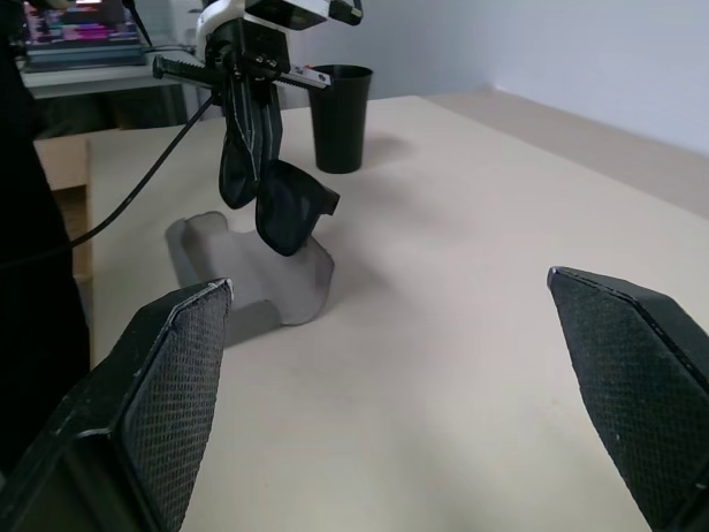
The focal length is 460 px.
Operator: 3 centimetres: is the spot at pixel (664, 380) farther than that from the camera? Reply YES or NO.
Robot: YES.
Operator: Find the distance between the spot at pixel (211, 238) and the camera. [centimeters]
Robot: 43.3 centimetres.
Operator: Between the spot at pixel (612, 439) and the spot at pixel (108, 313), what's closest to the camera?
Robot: The spot at pixel (612, 439).
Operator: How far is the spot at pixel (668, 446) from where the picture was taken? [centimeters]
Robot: 6.5 centimetres.
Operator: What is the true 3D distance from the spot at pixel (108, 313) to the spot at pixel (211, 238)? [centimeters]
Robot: 12.0 centimetres.
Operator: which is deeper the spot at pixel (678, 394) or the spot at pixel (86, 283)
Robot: The spot at pixel (86, 283).
